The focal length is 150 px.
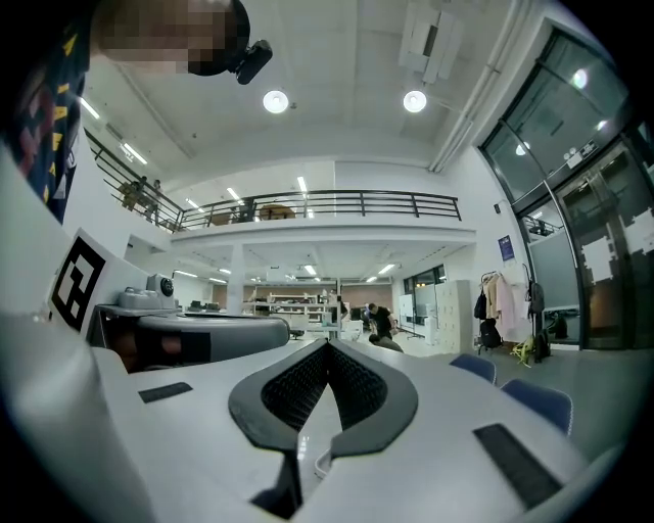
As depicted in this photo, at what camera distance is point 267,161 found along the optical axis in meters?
3.56

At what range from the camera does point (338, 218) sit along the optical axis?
2926mm

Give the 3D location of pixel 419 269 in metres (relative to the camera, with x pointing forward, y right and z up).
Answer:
(5.486, 3.559, -0.181)

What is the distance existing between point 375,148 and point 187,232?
5404 millimetres

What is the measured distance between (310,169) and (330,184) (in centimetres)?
98.4

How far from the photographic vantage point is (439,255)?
4.10 m

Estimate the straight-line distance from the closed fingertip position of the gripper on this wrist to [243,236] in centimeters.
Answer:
347.3

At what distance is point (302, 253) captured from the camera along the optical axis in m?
4.32

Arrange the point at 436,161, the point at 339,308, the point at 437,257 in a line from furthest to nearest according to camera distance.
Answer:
the point at 437,257 > the point at 436,161 > the point at 339,308

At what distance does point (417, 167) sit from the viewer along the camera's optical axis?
3.67 metres

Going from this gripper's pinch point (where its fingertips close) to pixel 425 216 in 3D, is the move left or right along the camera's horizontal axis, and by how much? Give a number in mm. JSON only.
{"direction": "right", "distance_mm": 2322}

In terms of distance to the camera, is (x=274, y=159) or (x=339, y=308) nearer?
(x=339, y=308)

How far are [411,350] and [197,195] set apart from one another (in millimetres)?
10067

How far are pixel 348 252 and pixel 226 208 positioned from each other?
3.53 m

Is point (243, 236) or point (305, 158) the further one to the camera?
point (305, 158)

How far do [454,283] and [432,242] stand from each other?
119.6 centimetres

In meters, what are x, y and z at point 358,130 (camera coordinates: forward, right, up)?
(3.435, 0.836, 3.726)

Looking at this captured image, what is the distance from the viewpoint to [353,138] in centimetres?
347.9

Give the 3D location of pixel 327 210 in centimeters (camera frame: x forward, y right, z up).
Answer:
(330.2, -1.0, 118.8)

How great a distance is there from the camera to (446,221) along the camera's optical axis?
9.411 feet

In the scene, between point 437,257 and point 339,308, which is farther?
point 437,257

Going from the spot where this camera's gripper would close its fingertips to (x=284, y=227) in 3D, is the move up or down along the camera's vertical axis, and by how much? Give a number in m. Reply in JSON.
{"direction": "up", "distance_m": 0.788}

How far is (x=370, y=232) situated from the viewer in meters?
2.92

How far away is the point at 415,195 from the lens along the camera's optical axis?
3.32 metres

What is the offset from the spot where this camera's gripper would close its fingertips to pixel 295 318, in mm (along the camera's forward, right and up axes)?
(2569, -575, -920)

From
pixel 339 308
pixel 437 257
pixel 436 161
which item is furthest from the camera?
pixel 437 257

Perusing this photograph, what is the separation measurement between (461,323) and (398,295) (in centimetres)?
325.5
